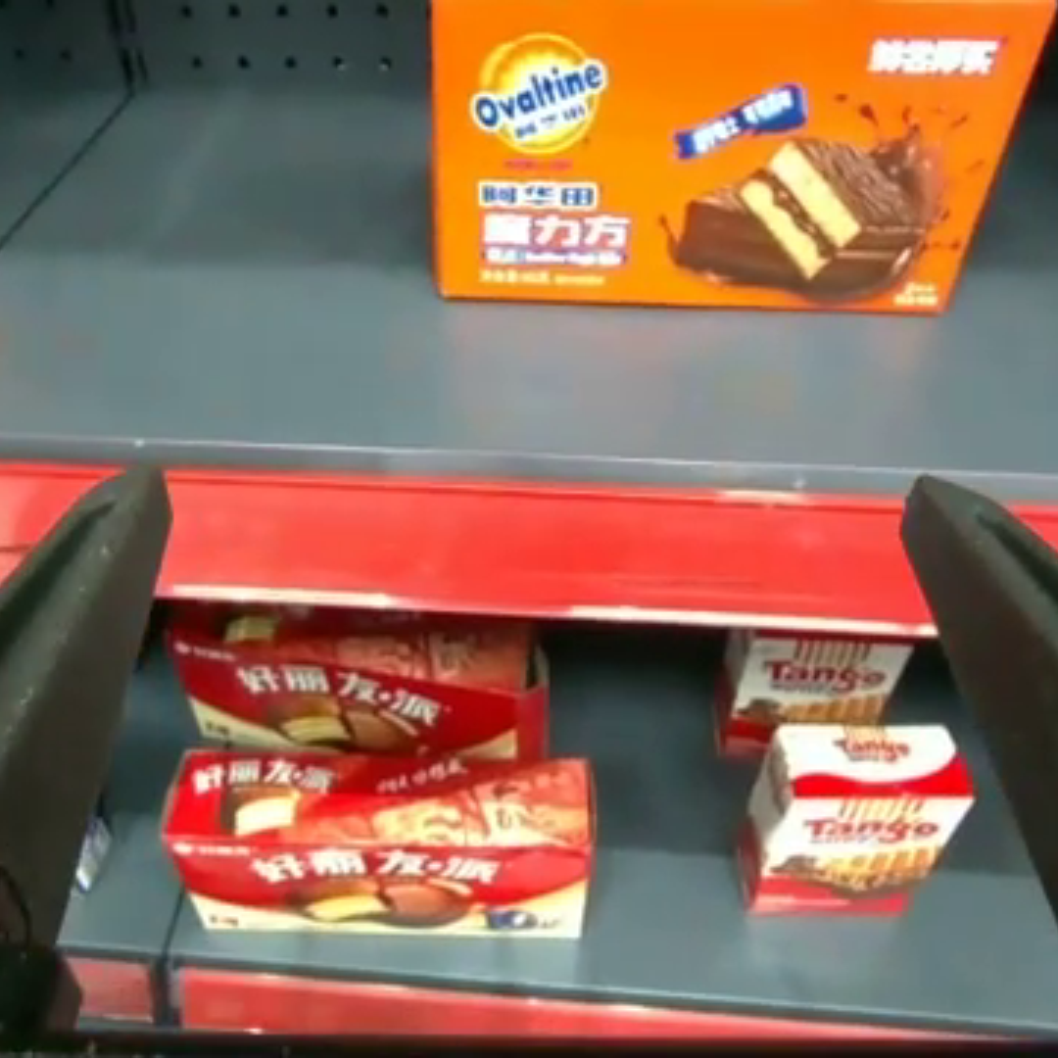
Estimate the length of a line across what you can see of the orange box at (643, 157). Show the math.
True span ~ 17.5 cm
Endpoints: (436, 157), (1000, 157)
Span in pixels = 1000 - 436 = 564 px
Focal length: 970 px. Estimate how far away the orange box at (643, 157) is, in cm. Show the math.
Depth = focal length * true span / span in pixels = 970 * 17.5 / 564 = 30.1 cm
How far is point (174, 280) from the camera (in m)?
0.373
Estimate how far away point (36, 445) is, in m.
0.302
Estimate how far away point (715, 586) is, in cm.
28.6
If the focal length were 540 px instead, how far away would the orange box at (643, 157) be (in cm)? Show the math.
Depth = focal length * true span / span in pixels = 540 * 17.5 / 564 = 16.8 cm
